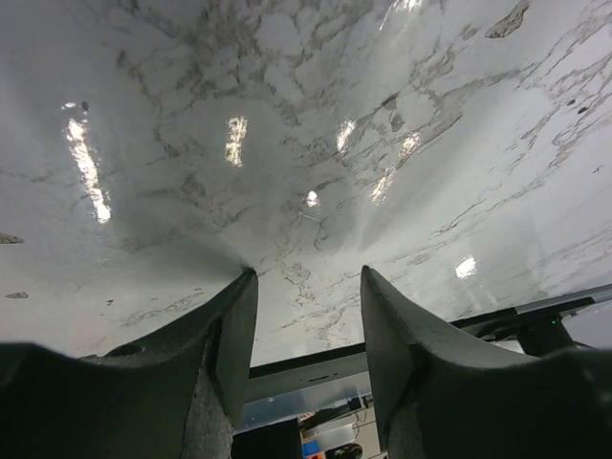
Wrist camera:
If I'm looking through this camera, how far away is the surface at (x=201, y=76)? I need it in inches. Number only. 2.7
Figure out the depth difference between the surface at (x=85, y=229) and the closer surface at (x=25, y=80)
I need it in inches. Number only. 1.4
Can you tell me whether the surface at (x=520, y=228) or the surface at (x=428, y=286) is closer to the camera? surface at (x=520, y=228)
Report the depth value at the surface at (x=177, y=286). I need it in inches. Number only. 5.5
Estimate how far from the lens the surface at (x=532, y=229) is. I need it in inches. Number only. 8.0
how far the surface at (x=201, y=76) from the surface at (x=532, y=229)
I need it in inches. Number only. 7.8
